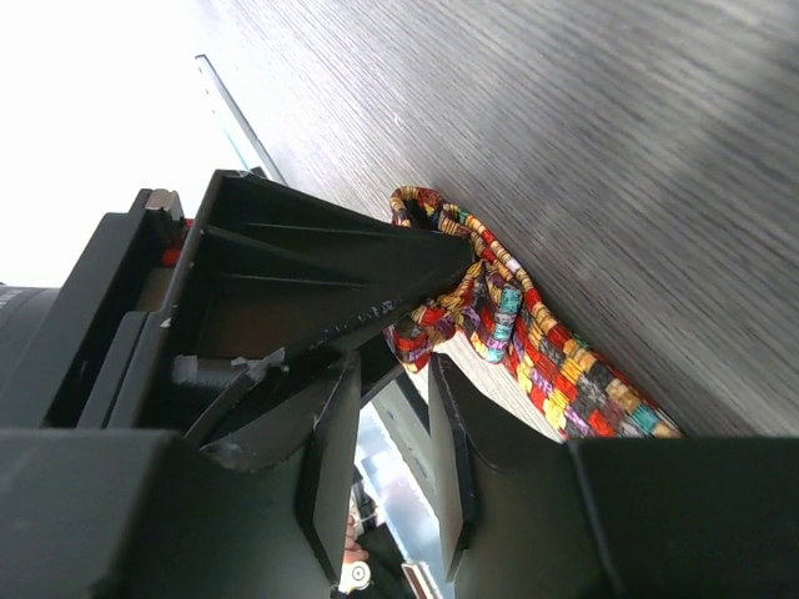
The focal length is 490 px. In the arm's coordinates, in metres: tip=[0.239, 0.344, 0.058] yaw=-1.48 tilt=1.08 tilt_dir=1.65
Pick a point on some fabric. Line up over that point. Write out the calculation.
Fabric: pixel (587, 399)
Going straight down, the gripper lands at: (477, 320)
Error right in the picture ≈ 0.042 m
Error up in the picture ≈ 0.011 m, ignoring height (the point only appears below the landing spot because of the viewpoint)
Picture right, in the arm's axes = (cos(yaw), sin(yaw)) = (cos(-1.48), sin(-1.48)) = (0.091, -0.996)
Picture up, in the arm's axes = (-sin(yaw), cos(yaw)) = (0.996, 0.091)
Move = error right * picture right + error up * picture up = 0.042 * (0.091, -0.996) + 0.011 * (0.996, 0.091) = (0.015, -0.041) m
Target = tip + move = (0.239, 0.344) + (0.015, -0.041) = (0.254, 0.303) m
Length of the move = sqrt(0.015^2 + (-0.041)^2) = 0.044 m
Lined up to begin with (within 0.02 m)? 0.044 >= 0.02, so no
